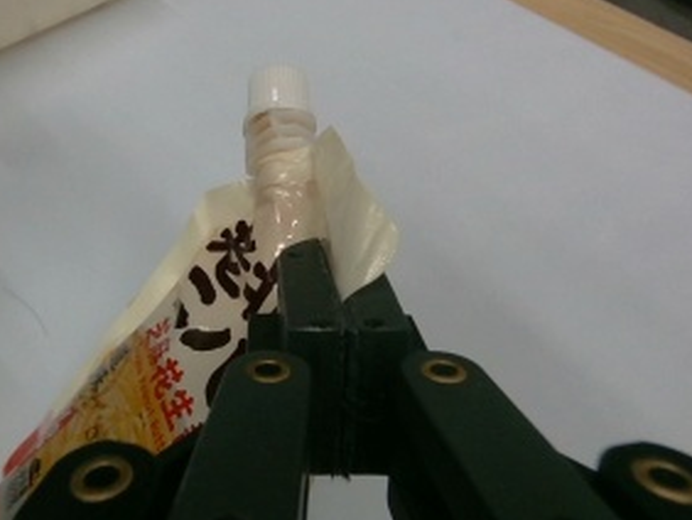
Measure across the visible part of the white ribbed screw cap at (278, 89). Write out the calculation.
Real span ≈ 1.6 cm
Edges: (248, 93), (307, 86)
Span in the image = √((307 - 248)² + (93 - 86)²) = 59 px
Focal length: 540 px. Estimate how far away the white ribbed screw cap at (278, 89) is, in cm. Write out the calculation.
Depth = focal length · real span / span in the image = 540 · 1.6 / 59 = 14.6 cm
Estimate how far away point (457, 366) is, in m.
0.074
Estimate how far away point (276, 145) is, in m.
0.135
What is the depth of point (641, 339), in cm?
21.2
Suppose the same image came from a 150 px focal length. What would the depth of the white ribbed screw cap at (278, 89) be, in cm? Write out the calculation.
Depth = focal length · real span / span in the image = 150 · 1.6 / 59 = 4.1 cm
